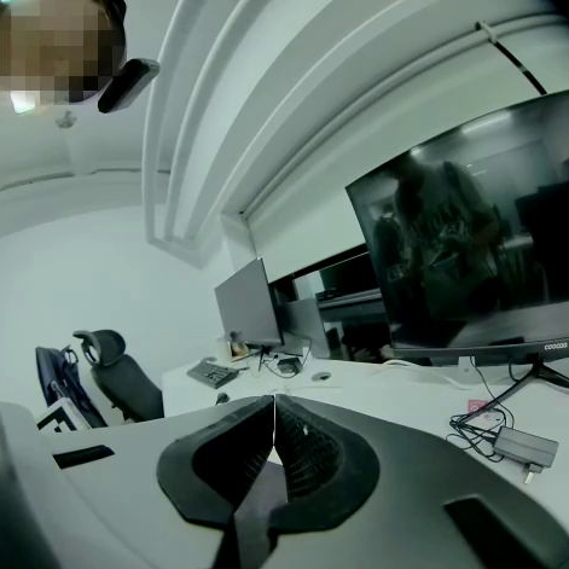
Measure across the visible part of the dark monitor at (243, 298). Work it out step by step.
Physical span ≈ 33.8 cm
Endpoints: (237, 272), (255, 343)
Apparent span = √((255 − 237)² + (343 − 272)²) = 73 px
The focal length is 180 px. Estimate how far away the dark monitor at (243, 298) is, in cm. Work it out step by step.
Distance from the camera = focal length × physical span / apparent span = 180 × 33.8 / 73 = 83.3 cm
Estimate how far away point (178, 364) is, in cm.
157.2
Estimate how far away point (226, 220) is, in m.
1.237
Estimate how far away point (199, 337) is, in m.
1.715
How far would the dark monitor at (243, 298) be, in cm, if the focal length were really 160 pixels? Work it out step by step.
Distance from the camera = focal length × physical span / apparent span = 160 × 33.8 / 73 = 74.1 cm
